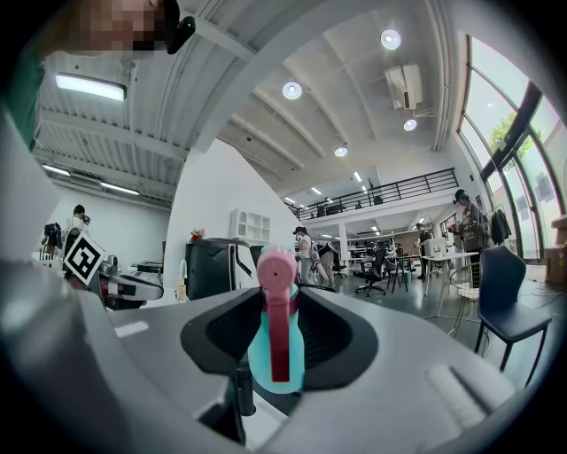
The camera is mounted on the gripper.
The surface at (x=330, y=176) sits 20ft from the camera.
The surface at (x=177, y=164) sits 7ft from the camera.
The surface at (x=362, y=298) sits 7ft from the camera.
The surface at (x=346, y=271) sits 15ft from the camera.
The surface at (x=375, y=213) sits 15ft from the camera.
